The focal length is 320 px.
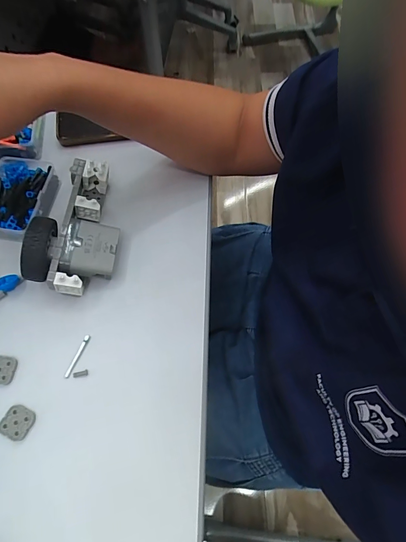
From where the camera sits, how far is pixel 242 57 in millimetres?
1243

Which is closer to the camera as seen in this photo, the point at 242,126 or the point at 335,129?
the point at 335,129

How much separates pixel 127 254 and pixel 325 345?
22.4 cm

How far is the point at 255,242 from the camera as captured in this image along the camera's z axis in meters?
0.51

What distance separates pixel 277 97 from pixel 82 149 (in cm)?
24.8

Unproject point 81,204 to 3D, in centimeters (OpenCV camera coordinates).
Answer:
(-12.8, -7.0, 33.7)

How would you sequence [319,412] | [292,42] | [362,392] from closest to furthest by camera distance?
[362,392], [319,412], [292,42]

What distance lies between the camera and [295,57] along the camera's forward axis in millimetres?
1381

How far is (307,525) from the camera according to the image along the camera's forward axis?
0.76 metres

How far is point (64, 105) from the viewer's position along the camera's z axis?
0.27m

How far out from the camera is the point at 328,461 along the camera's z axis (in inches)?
10.11

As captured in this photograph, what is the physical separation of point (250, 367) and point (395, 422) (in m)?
0.24

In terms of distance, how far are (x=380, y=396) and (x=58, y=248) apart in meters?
0.30

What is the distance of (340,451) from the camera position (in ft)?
0.83

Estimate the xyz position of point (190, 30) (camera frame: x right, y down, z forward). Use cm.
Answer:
(-5.1, -94.9, 126.5)

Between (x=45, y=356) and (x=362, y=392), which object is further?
(x=45, y=356)

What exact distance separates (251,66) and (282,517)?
1.46 meters

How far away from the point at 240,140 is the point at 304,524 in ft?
2.87

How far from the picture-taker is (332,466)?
0.25 metres

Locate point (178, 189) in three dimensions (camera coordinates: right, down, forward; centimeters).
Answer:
(-3.0, -9.9, 39.2)

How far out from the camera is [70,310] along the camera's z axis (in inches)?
12.87

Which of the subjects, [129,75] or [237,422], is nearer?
[129,75]

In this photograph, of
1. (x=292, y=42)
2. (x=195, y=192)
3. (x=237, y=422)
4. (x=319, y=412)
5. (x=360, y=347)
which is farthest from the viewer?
(x=292, y=42)
